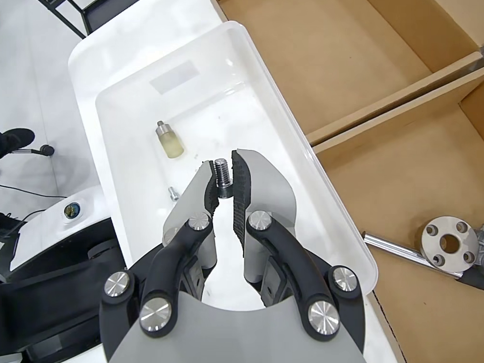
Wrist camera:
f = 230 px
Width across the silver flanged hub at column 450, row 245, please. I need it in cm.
about 5.8 centimetres
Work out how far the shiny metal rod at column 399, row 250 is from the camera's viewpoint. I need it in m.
about 0.246 metres
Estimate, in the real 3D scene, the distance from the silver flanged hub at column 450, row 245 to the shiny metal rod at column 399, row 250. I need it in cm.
about 5.4 centimetres
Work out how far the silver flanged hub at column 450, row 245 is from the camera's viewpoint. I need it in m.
about 0.234 metres
